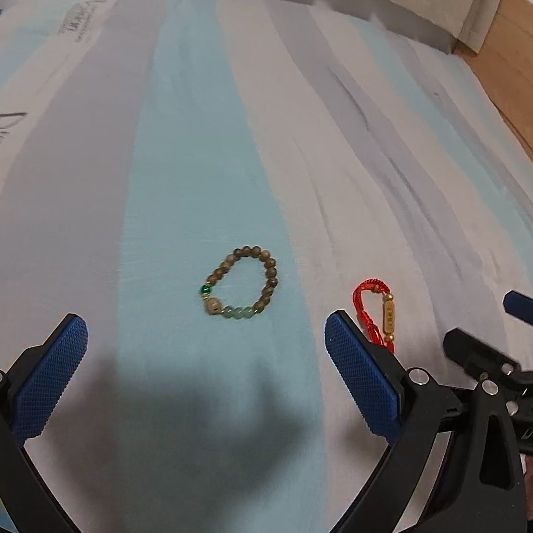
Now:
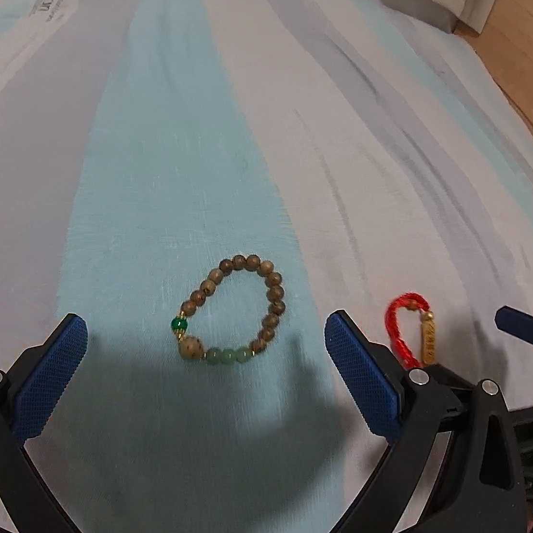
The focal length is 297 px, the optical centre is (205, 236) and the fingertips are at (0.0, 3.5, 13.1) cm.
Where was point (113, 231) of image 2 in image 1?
[156, 228]
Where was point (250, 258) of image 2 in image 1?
[254, 248]
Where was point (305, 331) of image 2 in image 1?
[291, 298]
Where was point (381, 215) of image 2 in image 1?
[356, 222]
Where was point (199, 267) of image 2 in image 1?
[218, 255]
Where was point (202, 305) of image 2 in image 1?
[221, 278]
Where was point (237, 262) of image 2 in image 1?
[245, 250]
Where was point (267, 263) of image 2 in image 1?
[266, 252]
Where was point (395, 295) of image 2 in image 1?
[361, 280]
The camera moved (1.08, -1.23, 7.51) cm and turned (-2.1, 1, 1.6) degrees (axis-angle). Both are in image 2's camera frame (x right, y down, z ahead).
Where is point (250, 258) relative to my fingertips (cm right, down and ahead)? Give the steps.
In image 1: (254, 248)
Lens distortion: small
Corrected for the turn = (254, 248) rotated by (2.1, -1, -1.6) degrees = (249, 236)
Parallax in y = 236 - 258 = -22 px
Pixels from centre = 236 - 236 = 0 px
Depth = (focal length × move down - pixels from centre × move ahead) / parallax = (297 × (-1.23) - 0 × 7.51) / (-22) = (-365.31 - 0) / (-22) = -365.31 / (-22) = 16.6 cm
Right of the camera = (x - centre x) × depth / focal length = (250 - 205) × 16.6 / 297 = 2.5 cm
Down from the camera = (y - centre y) × depth / focal length = (258 - 236) × 16.6 / 297 = 1.2 cm
From the fingertips = (right, down, depth) - fingertips = (2.5, 1.2, 16.6) - (0.0, 3.5, 13.1) = (2.5, -2.3, 3.5) cm
Between the fingers? no
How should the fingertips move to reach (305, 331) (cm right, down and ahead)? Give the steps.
In image 1: (291, 298)
Lens distortion: noticeable, but triangulation still works here
Corrected for the turn = (291, 298) rotated by (2.1, -1, -1.6) degrees = (286, 284)
Parallax in y = 284 - 331 = -47 px
Pixels from centre = 284 - 236 = 48 px
Depth = (focal length × move down - pixels from centre × move ahead) / parallax = (297 × (-1.23) - 48 × 7.51) / (-47) = (-365.31 - 360.48) / (-47) = -725.79 / (-47) = 15.4 cm
Right of the camera ≈ 5.6 cm
Down from the camera ≈ 5.3 cm
From the fingertips = (right, down, depth) - fingertips = (5.6, 5.3, 15.4) - (0.0, 3.5, 13.1) = (5.6, 1.8, 2.3) cm
Between the fingers? no
